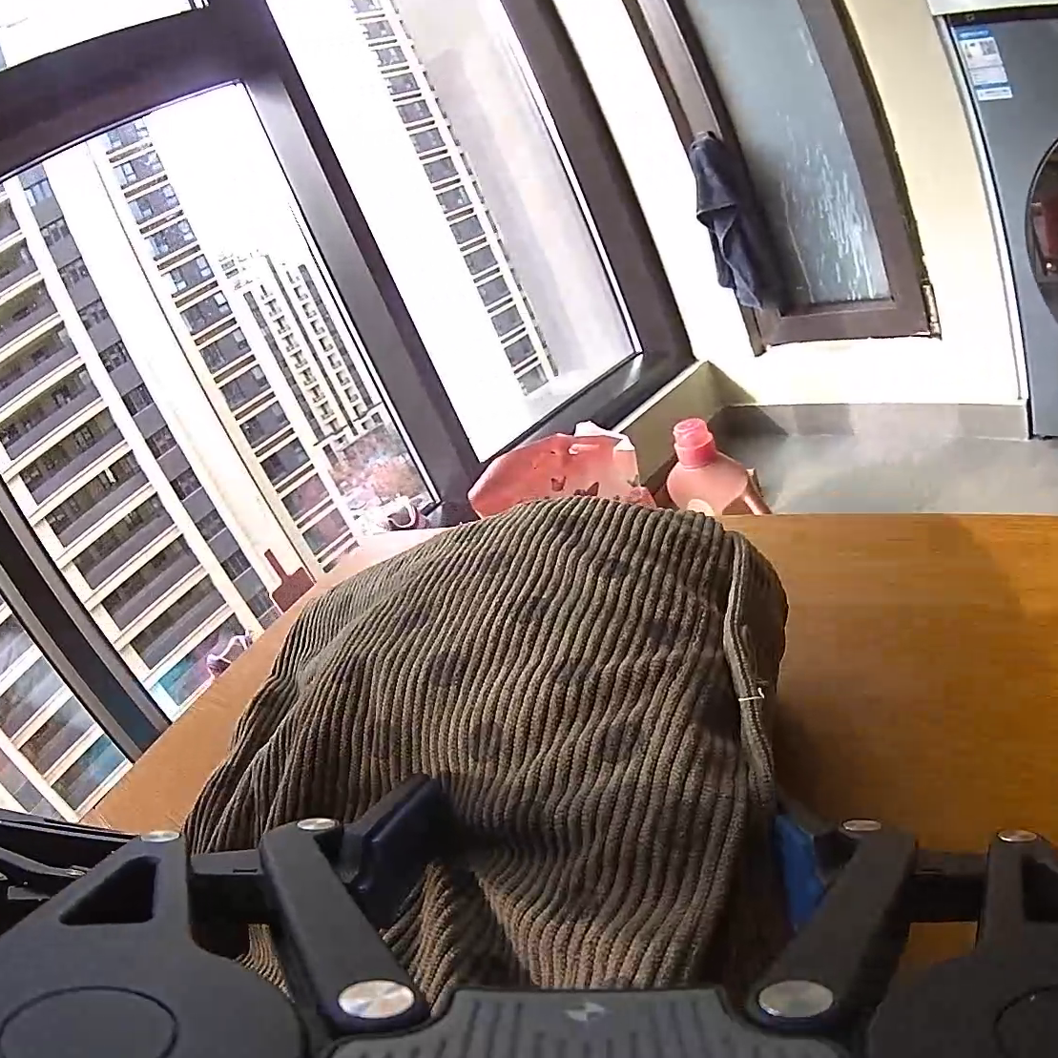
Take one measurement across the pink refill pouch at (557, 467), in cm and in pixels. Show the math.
Physical size ≈ 22.2 cm
Edge pixels: (483, 473), (636, 462)
Size in pixels = √((636 - 483)² + (473 - 462)²) = 153 px
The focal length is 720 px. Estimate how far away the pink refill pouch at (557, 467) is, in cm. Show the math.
Distance from the camera = focal length · physical size / size in pixels = 720 · 22.2 / 153 = 104.5 cm
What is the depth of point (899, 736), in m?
0.186
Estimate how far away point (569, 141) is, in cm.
128.2
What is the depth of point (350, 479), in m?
1.118
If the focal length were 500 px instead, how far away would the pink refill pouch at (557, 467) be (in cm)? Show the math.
Distance from the camera = focal length · physical size / size in pixels = 500 · 22.2 / 153 = 72.5 cm
